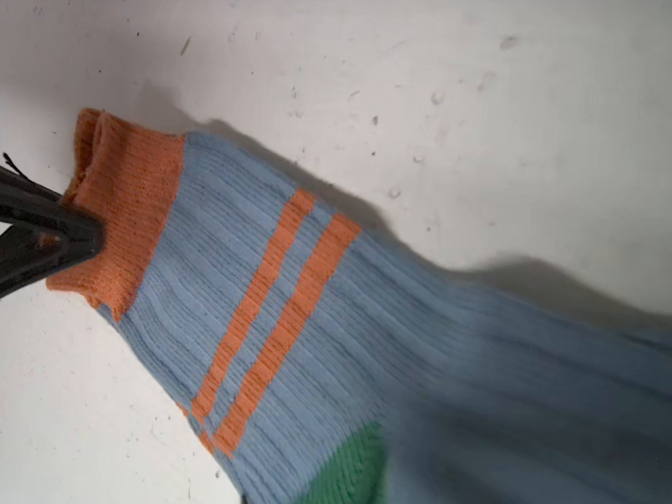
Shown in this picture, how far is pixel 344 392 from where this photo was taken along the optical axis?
128mm

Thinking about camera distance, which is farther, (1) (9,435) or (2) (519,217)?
(1) (9,435)

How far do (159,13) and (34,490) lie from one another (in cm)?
25.4

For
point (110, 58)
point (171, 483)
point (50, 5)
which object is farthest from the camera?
point (50, 5)

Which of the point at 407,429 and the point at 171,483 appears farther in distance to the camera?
the point at 171,483

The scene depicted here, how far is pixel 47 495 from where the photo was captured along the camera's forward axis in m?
0.21

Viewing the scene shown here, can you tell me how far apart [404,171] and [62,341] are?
0.20 m

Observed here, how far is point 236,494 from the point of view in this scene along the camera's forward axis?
15.2cm

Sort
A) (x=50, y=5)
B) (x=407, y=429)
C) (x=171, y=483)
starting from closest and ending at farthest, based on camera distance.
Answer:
(x=407, y=429)
(x=171, y=483)
(x=50, y=5)

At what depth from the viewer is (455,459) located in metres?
0.11

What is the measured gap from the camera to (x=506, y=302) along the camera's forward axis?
11.4cm

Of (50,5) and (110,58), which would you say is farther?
(50,5)

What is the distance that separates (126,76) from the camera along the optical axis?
21.1 centimetres

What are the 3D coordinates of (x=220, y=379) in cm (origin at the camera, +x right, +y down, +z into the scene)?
(-4.3, 4.4, 15.0)

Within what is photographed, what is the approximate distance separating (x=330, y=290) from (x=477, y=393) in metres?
0.05

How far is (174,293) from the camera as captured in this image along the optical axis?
163mm

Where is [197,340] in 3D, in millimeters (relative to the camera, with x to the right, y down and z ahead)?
(-54, 32, 156)

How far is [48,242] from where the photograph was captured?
0.501 ft

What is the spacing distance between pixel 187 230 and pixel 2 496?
0.23 metres

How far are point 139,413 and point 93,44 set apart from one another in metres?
0.19

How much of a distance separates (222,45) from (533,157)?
0.416 ft

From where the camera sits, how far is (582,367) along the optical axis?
0.11 metres

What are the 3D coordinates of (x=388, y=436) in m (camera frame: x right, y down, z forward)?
(0.014, 0.050, 0.122)
